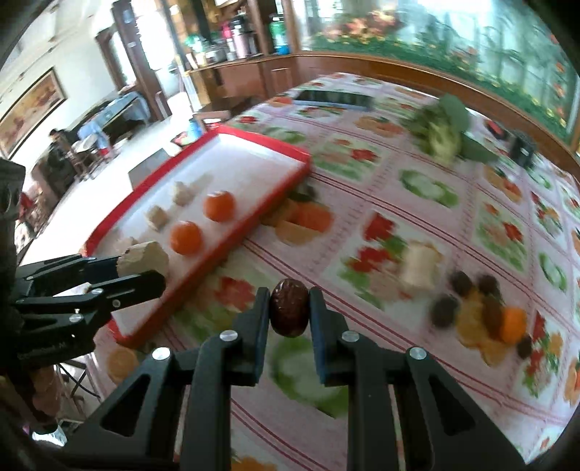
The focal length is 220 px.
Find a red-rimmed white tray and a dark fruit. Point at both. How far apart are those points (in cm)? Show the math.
Red-rimmed white tray: at (258, 169), depth ≈ 28.5 cm
Dark fruit: at (289, 300), depth ≈ 10.6 cm
Gap across the image ≈ 12.8 cm
Depth gap = 28.5 − 10.6 = 17.9 cm
Total distance = √(gap across the image² + depth gap²) = √(12.8² + 17.9²) = 22.0 cm
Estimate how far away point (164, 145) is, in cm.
209.9
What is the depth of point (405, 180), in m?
0.241
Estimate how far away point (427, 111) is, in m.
0.254
